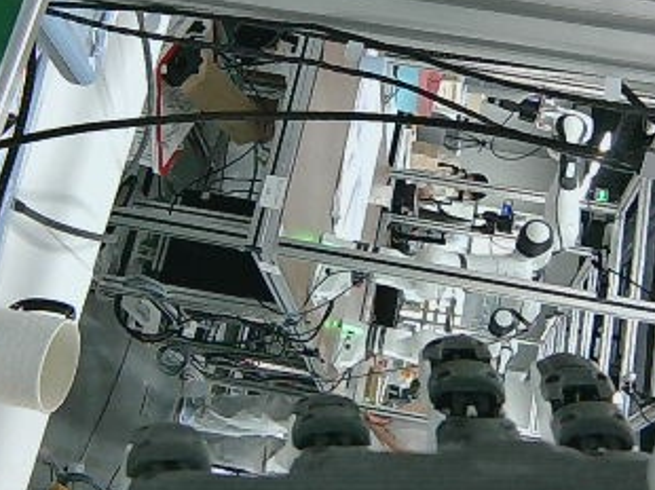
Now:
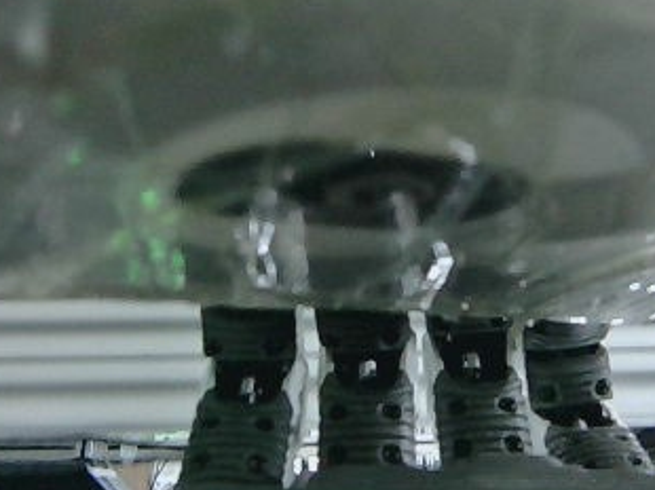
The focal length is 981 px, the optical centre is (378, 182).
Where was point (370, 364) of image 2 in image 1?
out of view
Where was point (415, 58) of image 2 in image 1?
out of view
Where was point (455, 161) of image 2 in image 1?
out of view
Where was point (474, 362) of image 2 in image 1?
out of view
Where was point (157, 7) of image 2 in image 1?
out of view
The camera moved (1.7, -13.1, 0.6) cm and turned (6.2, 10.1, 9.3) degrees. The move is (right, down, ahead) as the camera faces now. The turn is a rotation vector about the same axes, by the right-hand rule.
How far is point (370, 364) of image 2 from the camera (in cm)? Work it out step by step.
Match in image 1: out of view, so can't triangulate
Depth by eye: about 18.1 cm
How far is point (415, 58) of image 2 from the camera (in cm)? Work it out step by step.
Match in image 1: out of view, so can't triangulate
Depth by eye: about 7.8 cm
